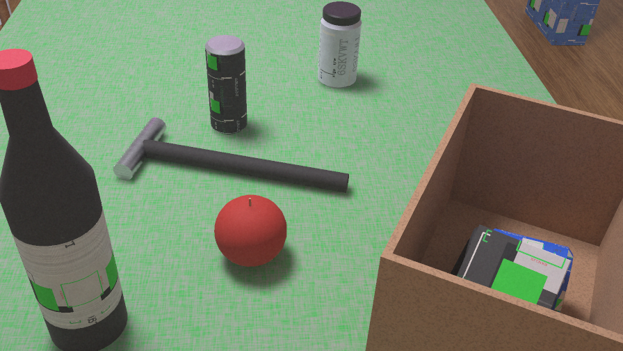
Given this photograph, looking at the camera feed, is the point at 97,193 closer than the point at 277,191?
Yes

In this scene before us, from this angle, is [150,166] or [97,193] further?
[150,166]

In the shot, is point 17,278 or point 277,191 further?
point 277,191

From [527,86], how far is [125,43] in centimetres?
69.8

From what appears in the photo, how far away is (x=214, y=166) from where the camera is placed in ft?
2.663

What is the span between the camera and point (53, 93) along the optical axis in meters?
0.955

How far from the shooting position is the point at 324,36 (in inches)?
37.36

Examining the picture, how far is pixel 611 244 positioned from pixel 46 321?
1.916ft

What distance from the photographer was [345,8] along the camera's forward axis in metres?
0.944

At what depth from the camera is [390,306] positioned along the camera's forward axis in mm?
512

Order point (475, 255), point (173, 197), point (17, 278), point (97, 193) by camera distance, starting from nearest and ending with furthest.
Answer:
point (97, 193), point (475, 255), point (17, 278), point (173, 197)

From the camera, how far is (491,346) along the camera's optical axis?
0.487 meters

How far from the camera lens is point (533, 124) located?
0.685 meters

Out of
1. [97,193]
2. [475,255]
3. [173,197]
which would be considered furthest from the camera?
[173,197]

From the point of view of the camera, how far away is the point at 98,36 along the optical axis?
3.625ft

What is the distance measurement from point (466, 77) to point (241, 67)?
0.416 meters

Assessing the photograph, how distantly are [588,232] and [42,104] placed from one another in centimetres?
61.0

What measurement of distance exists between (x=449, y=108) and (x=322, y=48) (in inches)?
8.66

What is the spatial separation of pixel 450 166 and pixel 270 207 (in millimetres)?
209

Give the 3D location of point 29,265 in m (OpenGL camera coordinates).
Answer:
(-0.241, -0.077, -0.527)

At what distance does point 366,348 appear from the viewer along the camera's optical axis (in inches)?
22.02

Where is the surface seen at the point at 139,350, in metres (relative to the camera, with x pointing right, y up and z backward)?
(-0.169, -0.172, -0.605)

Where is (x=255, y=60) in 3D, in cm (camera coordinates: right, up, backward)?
(-9.6, 19.8, -106.1)
